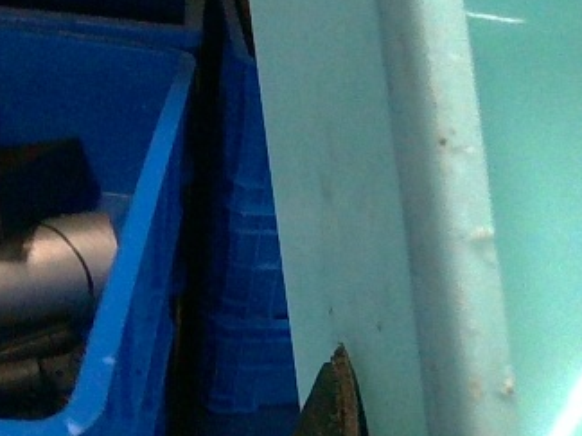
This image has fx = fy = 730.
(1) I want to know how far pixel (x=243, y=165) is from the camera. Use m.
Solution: Pixel (x=243, y=165) appears at a camera distance of 0.675 m.
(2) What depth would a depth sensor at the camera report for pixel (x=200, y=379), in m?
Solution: The photo places pixel (x=200, y=379) at a depth of 0.866 m.
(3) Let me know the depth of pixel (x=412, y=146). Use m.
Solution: Pixel (x=412, y=146) appears at a camera distance of 0.059 m.
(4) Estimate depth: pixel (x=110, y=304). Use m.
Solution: From where the picture was taken, pixel (x=110, y=304) is about 0.368 m away.
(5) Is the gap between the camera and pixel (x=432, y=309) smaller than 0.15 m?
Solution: Yes.
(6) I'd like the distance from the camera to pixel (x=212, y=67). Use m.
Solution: From the lens, pixel (x=212, y=67) is about 0.710 m away.
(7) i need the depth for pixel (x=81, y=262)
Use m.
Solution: The distance between the lens and pixel (x=81, y=262) is 0.556 m.
